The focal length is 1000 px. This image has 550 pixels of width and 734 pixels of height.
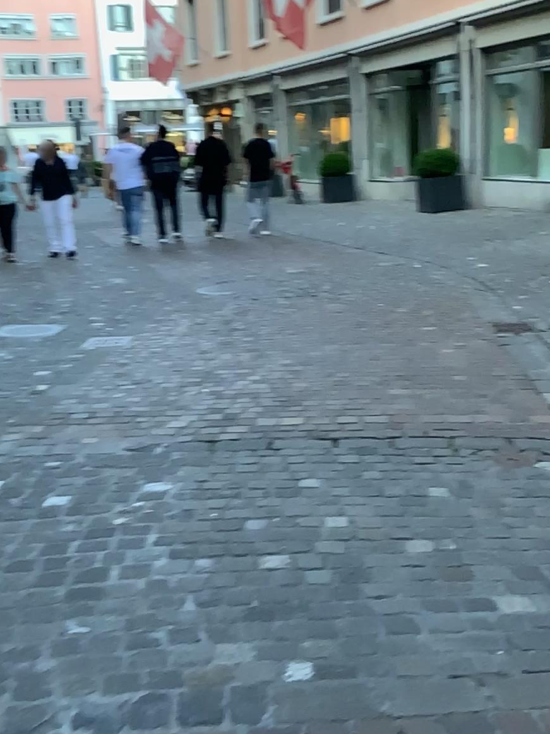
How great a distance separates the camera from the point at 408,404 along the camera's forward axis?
4.73m

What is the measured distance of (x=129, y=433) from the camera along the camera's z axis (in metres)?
4.45

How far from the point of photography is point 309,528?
3290mm

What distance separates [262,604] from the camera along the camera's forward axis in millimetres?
2774

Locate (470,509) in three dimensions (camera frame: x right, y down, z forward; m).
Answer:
(0.65, 0.48, 3.41)

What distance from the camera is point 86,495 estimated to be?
12.1 feet

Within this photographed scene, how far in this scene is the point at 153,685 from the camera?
7.83 feet

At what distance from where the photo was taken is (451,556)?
3036mm

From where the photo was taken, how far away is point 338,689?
2336 mm

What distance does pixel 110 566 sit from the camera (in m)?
3.06
